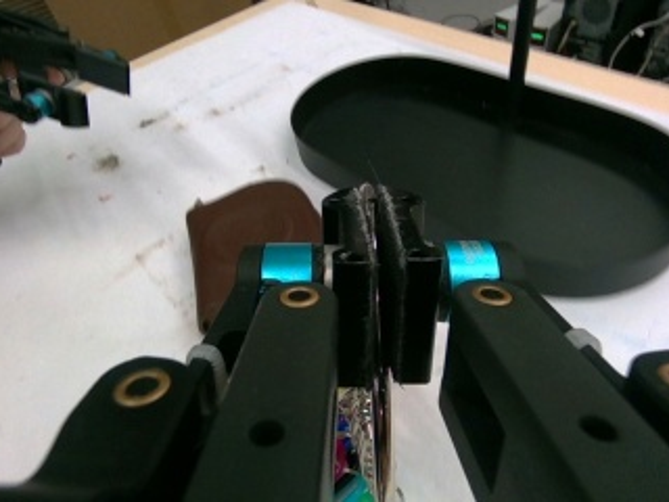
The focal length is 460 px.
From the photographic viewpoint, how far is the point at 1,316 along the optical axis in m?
0.310

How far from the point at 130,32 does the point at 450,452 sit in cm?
188.5

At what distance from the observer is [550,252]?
270 mm

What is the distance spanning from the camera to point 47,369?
27.4cm

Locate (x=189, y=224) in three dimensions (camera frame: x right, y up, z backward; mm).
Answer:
(-98, 18, -306)

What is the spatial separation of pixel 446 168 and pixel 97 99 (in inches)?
16.29

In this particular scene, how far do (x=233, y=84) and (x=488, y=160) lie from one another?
0.958 ft

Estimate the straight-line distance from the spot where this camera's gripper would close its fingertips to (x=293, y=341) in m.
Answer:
0.051

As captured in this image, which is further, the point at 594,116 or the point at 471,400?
the point at 594,116

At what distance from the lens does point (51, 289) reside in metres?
0.320

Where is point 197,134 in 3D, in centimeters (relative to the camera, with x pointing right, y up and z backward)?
(-12.9, 11.0, -42.9)

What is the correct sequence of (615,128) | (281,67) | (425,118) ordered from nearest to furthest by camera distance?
(615,128) → (425,118) → (281,67)

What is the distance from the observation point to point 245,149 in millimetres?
400

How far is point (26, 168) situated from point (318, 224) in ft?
1.105

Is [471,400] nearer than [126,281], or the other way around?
[471,400]

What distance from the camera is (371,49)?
0.495 meters

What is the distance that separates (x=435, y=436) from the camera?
21.2 cm

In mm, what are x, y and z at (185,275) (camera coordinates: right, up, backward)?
(-101, -16, -308)

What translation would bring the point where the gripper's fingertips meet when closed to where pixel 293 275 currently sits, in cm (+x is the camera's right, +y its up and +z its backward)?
(-1.6, 0.2, 2.8)

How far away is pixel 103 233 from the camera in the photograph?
13.87 inches

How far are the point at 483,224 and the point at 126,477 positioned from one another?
0.281m

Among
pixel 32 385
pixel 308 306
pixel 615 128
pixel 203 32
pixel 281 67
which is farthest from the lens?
pixel 203 32

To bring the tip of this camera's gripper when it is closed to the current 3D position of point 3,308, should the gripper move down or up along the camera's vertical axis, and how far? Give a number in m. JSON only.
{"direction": "down", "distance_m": 0.034}

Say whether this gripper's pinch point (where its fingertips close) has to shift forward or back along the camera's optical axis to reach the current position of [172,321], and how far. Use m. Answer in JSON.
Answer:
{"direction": "forward", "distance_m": 0.171}

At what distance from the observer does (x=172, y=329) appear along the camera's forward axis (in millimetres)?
279

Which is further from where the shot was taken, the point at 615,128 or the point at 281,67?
the point at 281,67

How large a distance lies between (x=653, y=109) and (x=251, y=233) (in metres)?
0.341
